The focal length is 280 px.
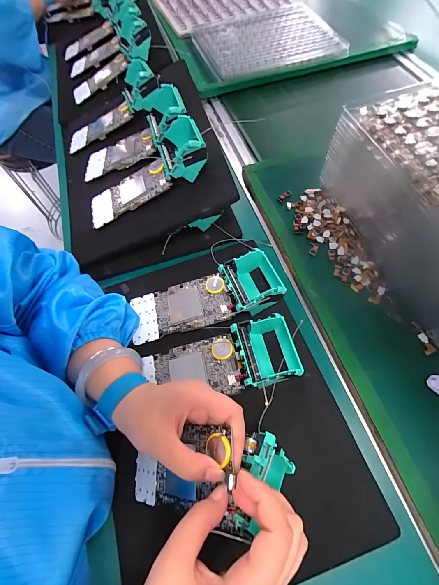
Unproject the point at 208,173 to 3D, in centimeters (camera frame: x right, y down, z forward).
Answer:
(-1.5, -15.9, 37.2)

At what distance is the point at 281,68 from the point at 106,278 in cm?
57.4

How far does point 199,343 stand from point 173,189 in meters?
0.211

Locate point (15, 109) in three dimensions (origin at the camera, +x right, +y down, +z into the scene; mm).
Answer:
(-620, -556, 841)

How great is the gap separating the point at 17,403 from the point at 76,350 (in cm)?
7.3

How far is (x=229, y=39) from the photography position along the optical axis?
2.107 ft

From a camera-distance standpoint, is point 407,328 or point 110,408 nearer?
point 110,408

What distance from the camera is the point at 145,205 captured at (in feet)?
1.252

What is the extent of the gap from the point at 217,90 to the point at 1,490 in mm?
692

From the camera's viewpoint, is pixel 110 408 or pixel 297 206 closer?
pixel 110 408

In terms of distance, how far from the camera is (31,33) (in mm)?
738

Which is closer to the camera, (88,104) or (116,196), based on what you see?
(116,196)

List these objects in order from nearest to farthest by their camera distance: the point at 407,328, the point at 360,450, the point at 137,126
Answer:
the point at 360,450 < the point at 407,328 < the point at 137,126

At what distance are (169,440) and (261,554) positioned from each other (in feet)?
0.292

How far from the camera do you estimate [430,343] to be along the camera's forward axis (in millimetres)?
306

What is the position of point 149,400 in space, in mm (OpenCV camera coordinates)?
(-57, 89, 228)

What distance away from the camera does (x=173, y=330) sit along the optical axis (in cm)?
33.6

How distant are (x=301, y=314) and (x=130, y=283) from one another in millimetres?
231

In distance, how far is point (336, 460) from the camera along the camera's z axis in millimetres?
280

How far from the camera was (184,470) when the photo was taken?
0.201 m

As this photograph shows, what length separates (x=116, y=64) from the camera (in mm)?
553

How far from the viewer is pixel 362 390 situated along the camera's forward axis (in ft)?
0.982

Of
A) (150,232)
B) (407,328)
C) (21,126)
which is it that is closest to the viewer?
(407,328)
